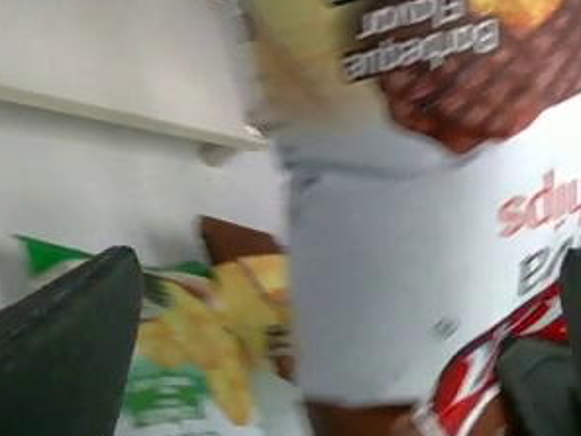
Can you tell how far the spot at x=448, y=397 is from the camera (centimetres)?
~21.4 cm
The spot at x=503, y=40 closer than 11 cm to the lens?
No
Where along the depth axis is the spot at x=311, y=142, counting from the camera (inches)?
~7.6 in
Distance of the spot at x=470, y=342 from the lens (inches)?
~8.0 in
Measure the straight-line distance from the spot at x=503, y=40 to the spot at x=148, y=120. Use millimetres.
~461 mm
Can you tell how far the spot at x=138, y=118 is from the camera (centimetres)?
~60.2 cm
